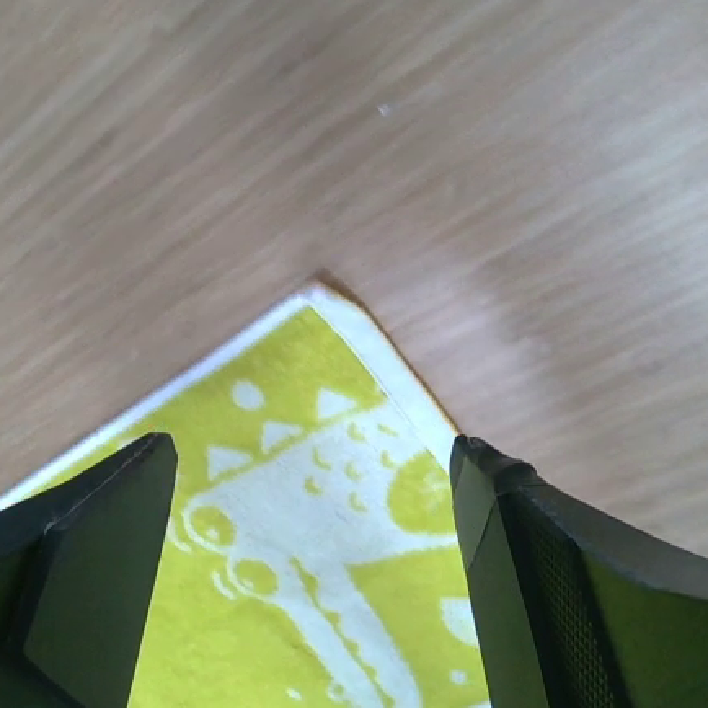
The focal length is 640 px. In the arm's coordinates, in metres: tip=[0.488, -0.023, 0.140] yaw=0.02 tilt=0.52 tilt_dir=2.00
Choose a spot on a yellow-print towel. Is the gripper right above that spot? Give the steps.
Yellow-print towel: at (309, 633)
Going straight down, the gripper lands at: (382, 299)
Offset right in the picture ≈ -0.032 m
Offset up in the picture ≈ -0.192 m
Picture right, in the arm's axes = (cos(yaw), sin(yaw)) = (cos(0.02), sin(0.02)) = (1.000, 0.020)
Picture up, in the arm's axes = (-sin(yaw), cos(yaw)) = (-0.020, 1.000)
Move = offset right × picture right + offset up × picture up = -0.032 × (1.000, 0.020) + (-0.192) × (-0.020, 1.000) = (-0.028, -0.193) m
Goal = tip + move = (0.488, -0.023) + (-0.028, -0.193) = (0.460, -0.216) m
Distance to move = √((-0.028)² + (-0.193)²) = 0.195 m
Lined up (within 0.02 m)? 0.195 ≥ 0.02, so no
